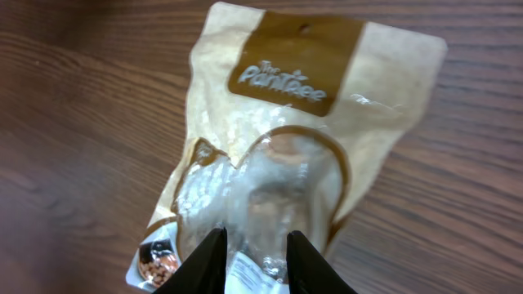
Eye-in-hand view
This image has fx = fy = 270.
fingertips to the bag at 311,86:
3.8in.
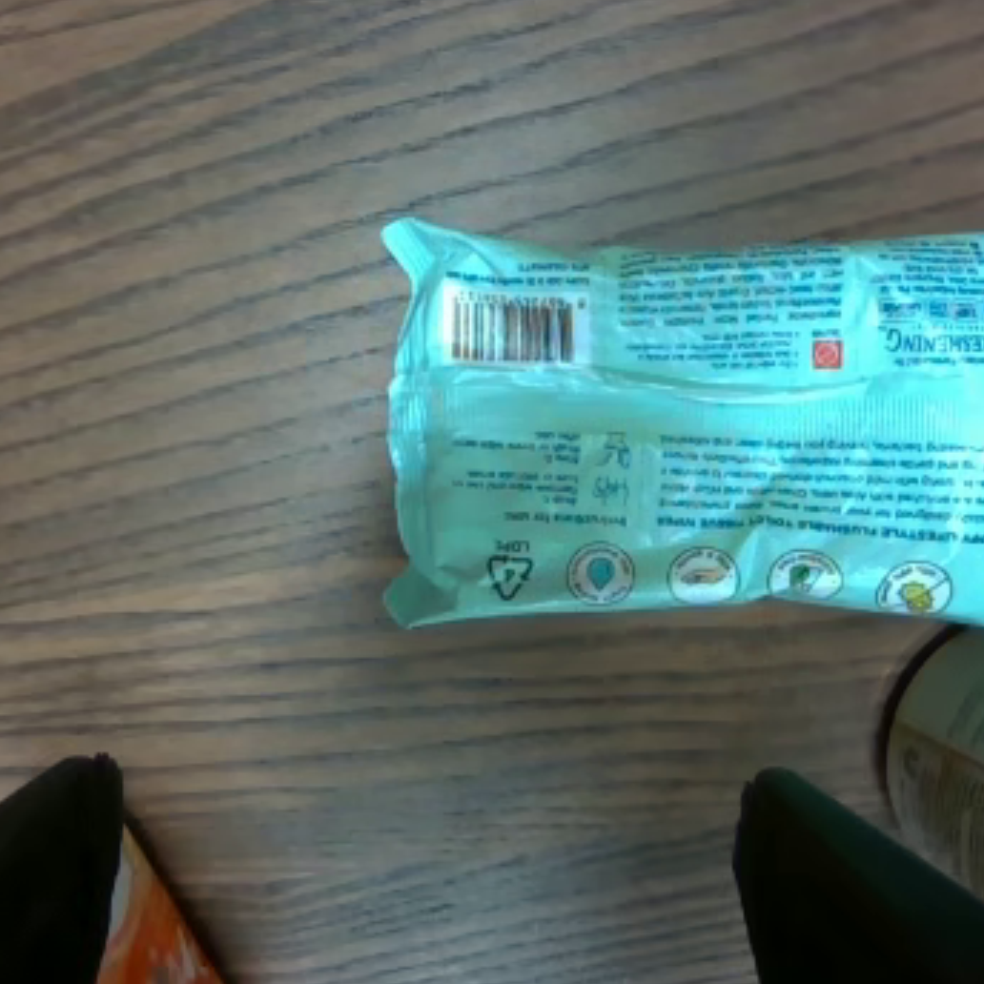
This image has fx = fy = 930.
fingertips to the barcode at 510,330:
4.2in.
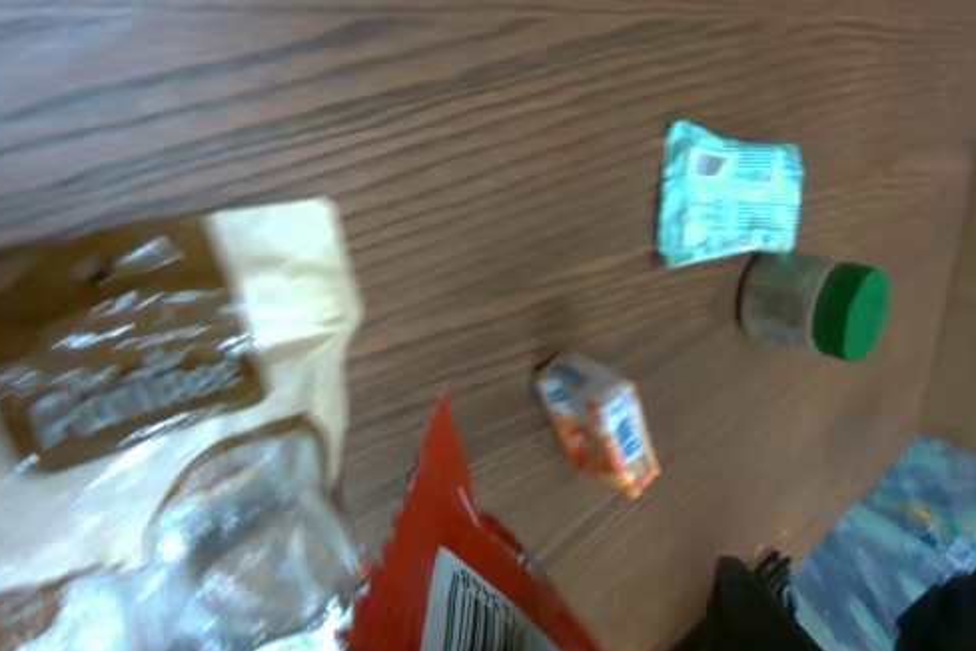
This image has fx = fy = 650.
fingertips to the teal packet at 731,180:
13.6in.
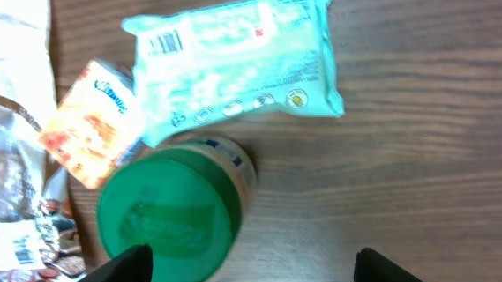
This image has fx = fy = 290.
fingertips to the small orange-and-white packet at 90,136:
6.0in.
